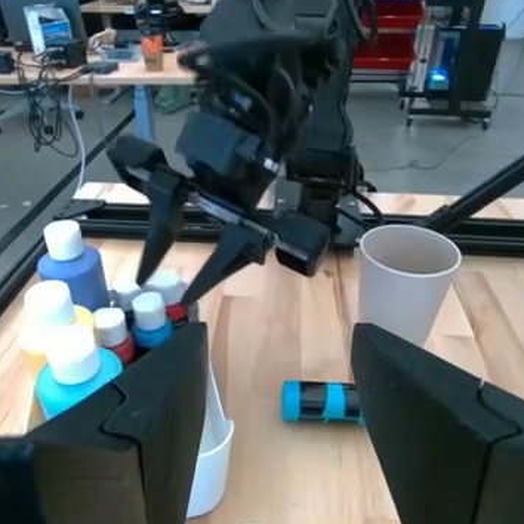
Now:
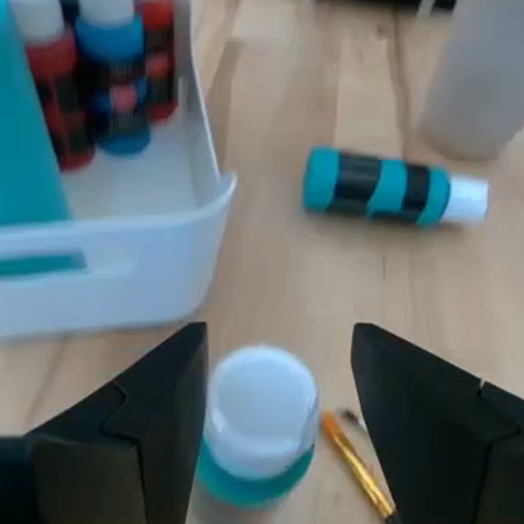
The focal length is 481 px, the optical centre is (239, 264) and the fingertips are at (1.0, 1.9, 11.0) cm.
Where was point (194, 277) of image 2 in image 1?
[213, 487]
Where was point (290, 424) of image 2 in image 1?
out of view
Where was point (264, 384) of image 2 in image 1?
out of view
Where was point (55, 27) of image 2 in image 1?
[123, 335]
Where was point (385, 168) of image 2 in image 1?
[329, 392]
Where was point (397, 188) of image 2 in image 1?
[339, 404]
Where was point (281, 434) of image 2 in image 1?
out of view
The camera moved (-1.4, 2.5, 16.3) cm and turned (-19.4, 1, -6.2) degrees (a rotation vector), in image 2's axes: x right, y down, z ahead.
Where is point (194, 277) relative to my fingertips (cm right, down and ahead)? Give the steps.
In image 1: (213, 487)
Lens distortion: small, but the shift is too small to rely on once the turn is undone
Depth by eye ≈ 19.8 cm
Right of the camera = (x − centre x) × depth ÷ focal length = (194 − 239) × 19.8 ÷ 481 = -1.9 cm
Down from the camera = (y − centre y) × depth ÷ focal length = (277 − 264) × 19.8 ÷ 481 = 0.5 cm
Offset = (right, down, depth) − fingertips = (-1.9, 0.5, 19.8) − (1.0, 1.9, 11.0) = (-2.9, -1.4, 8.8) cm
If I closed now, would that point be between the fingertips? no
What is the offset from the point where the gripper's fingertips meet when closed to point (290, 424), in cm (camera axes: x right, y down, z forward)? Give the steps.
In image 1: out of view, so can't triangulate
Depth by eye ≈ 11.1 cm
Right of the camera = (x − centre x) × depth ÷ focal length = (290 − 239) × 11.1 ÷ 481 = 1.2 cm
Down from the camera = (y − centre y) × depth ÷ focal length = (424 − 264) × 11.1 ÷ 481 = 3.7 cm
Offset = (right, down, depth) − fingertips = (1.2, 3.7, 11.1) − (1.0, 1.9, 11.0) = (0.2, 1.8, 0.1) cm
If I closed now, would that point be between the fingertips? maybe
